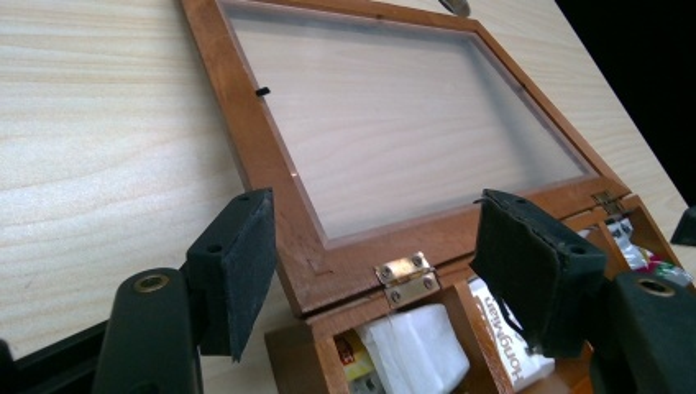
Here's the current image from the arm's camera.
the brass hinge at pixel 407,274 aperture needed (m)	0.015
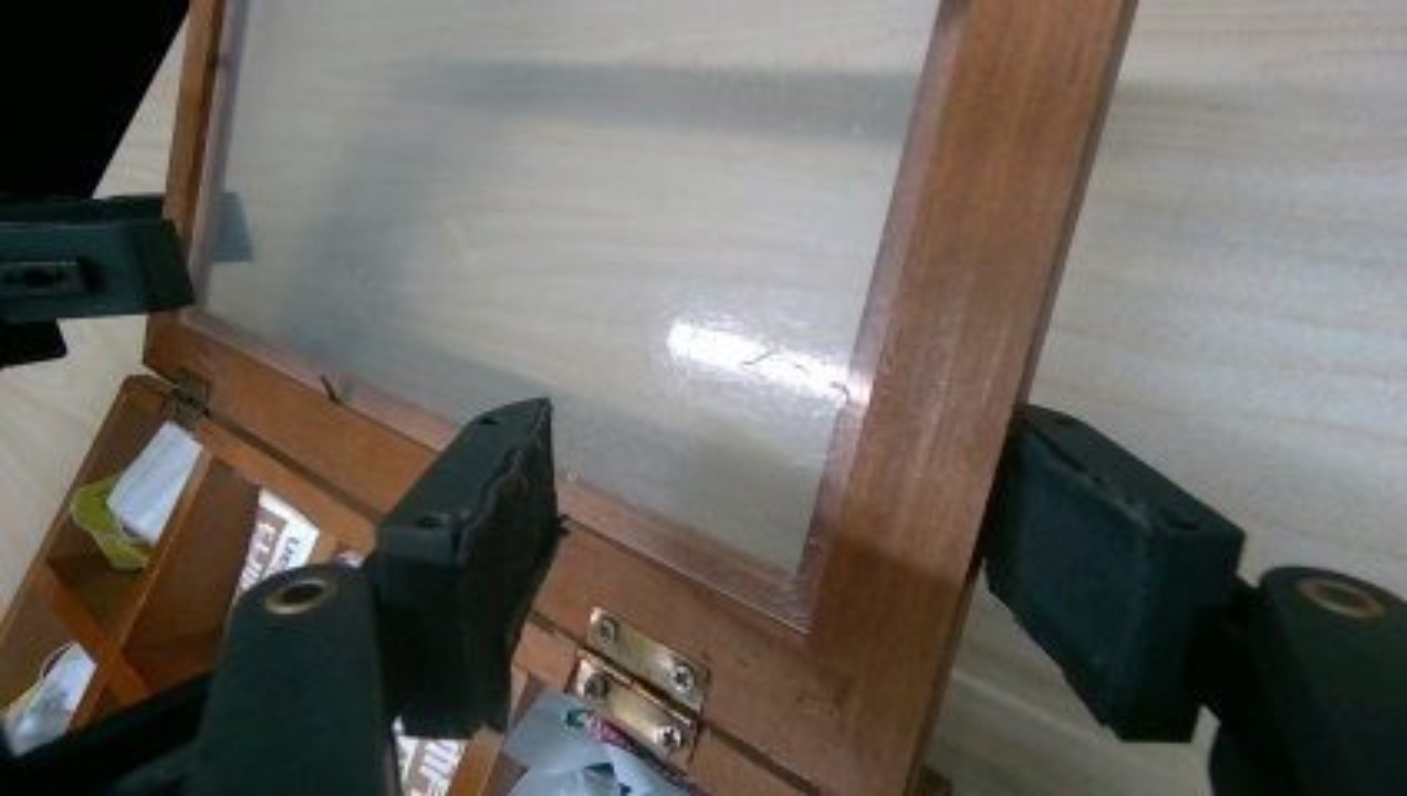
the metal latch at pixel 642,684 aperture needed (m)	0.014
